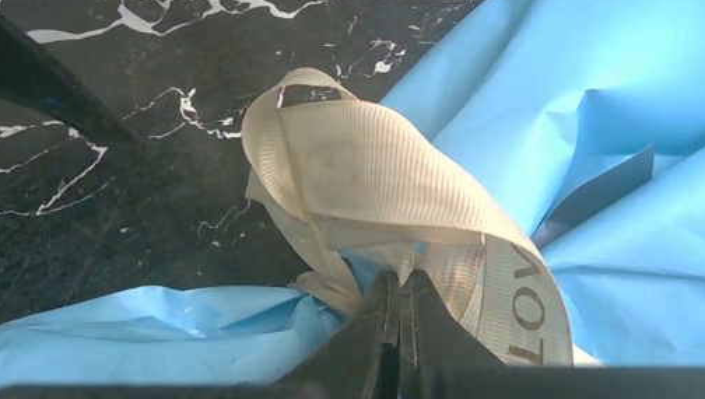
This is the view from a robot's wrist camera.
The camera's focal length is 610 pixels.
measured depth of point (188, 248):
208 mm
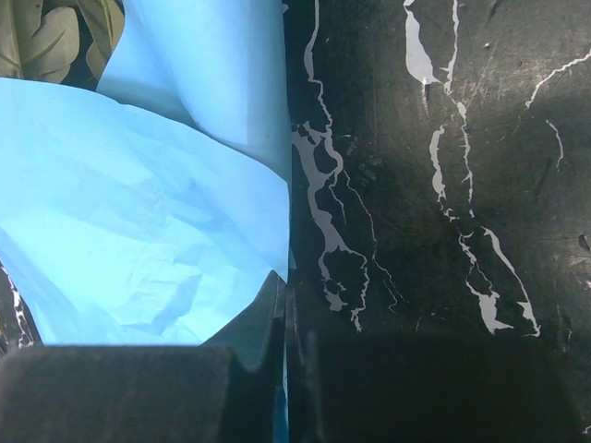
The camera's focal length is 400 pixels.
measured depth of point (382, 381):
31 mm
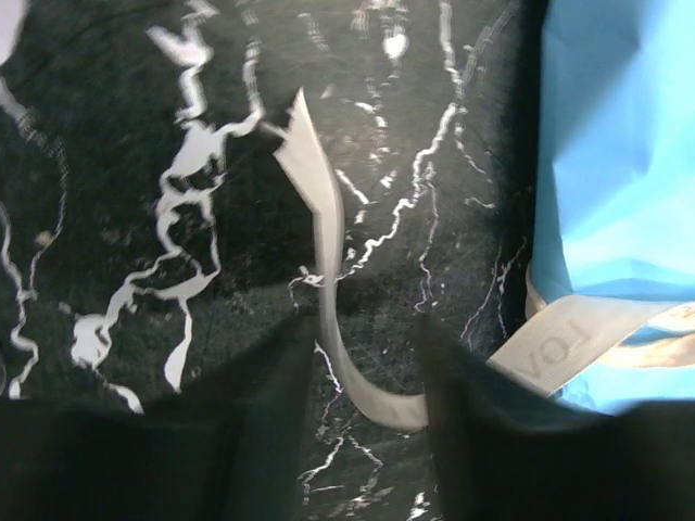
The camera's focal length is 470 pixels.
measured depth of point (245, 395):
81 mm
